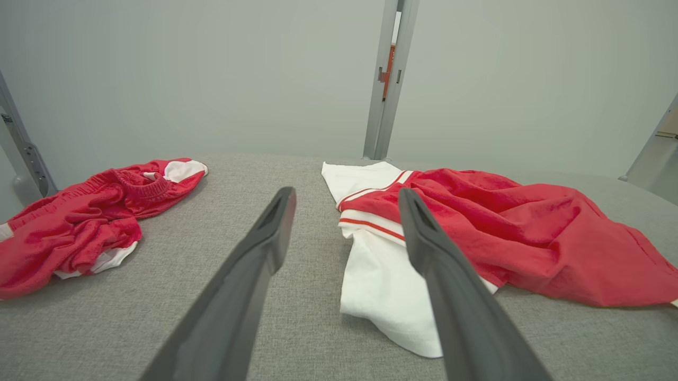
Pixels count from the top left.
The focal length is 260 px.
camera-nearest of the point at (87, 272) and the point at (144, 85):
the point at (87, 272)
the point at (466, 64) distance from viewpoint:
0.686 m
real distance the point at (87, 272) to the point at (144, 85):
0.624 m
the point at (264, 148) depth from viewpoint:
0.766 m
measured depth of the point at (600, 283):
0.234 m
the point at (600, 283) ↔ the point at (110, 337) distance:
0.417 m
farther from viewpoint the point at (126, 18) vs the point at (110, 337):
the point at (126, 18)
